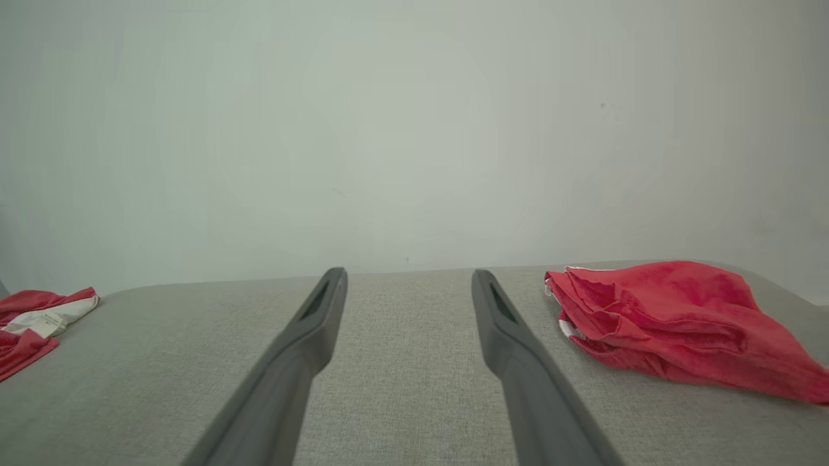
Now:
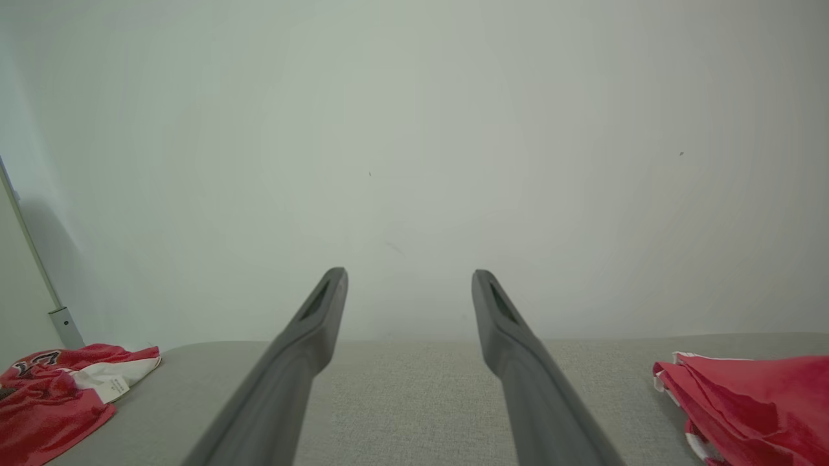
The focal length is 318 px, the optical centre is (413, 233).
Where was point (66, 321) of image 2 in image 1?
out of view
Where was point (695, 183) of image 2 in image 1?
[610, 135]
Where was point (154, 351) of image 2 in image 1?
[89, 291]
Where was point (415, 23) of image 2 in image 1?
out of view
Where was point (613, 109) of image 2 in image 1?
[542, 62]
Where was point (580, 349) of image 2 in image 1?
[495, 272]
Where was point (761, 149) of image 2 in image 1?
[667, 106]
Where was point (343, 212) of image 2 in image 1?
[287, 159]
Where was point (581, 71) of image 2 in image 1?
[515, 23]
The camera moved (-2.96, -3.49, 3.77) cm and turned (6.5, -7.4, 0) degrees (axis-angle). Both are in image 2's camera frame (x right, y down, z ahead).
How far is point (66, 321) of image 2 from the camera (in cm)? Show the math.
Match in image 1: out of view, so can't triangulate
Depth by eye ≈ 87.4 cm
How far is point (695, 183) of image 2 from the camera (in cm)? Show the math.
Match in image 1: (610, 135)
Lens distortion: too large to triangulate
Depth by eye ≈ 52.1 cm
